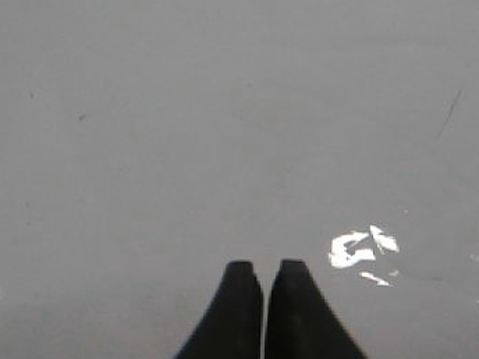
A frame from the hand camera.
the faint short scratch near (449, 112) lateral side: right
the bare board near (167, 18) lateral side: left
